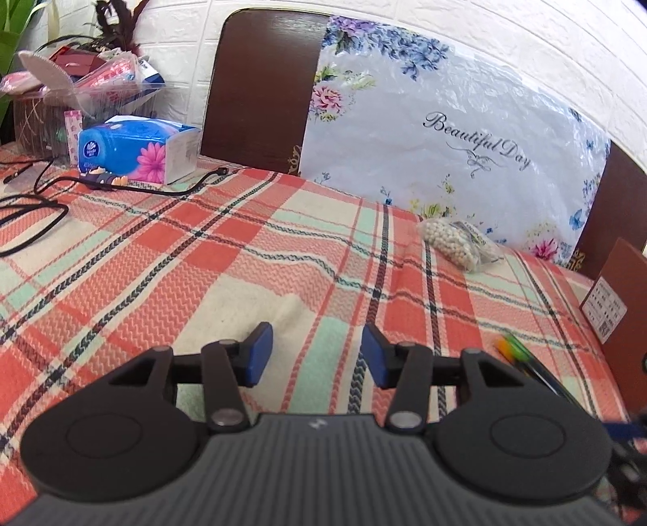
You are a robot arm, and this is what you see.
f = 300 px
The blue tissue box at (x=138, y=150) is how far from the camera? Roughly is fine.
26 centimetres
Point (x=85, y=109) is how far from the camera? Roughly is fine.
28 centimetres
The brown headboard at (x=259, y=89) is how far from the camera? Roughly is fine.
38 centimetres
